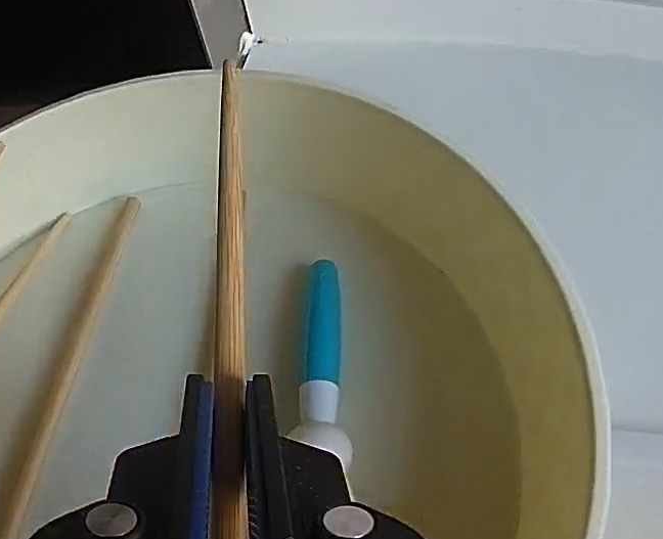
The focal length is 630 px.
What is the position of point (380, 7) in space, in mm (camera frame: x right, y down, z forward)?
(34, -160, 364)

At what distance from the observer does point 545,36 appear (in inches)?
14.08

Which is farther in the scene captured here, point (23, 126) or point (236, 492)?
point (23, 126)

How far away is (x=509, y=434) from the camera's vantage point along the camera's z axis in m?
0.208

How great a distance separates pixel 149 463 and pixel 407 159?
0.543ft

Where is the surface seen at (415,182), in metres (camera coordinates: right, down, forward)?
(0.032, -0.032, 0.232)

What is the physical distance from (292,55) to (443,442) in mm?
267

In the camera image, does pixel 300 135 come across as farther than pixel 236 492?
Yes

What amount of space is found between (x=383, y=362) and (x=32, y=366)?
143 millimetres

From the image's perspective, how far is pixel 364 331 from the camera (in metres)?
0.237

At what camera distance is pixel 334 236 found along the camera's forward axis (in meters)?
0.262

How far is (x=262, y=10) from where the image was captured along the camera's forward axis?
37.8 cm

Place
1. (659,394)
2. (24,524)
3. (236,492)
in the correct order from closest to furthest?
(236,492), (24,524), (659,394)

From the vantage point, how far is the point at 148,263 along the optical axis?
0.867 ft

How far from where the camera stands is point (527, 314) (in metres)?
0.195

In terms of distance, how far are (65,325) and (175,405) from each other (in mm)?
65

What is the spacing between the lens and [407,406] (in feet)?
0.718

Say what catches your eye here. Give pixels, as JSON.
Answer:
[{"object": "chopstick", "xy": [228, 211]}]
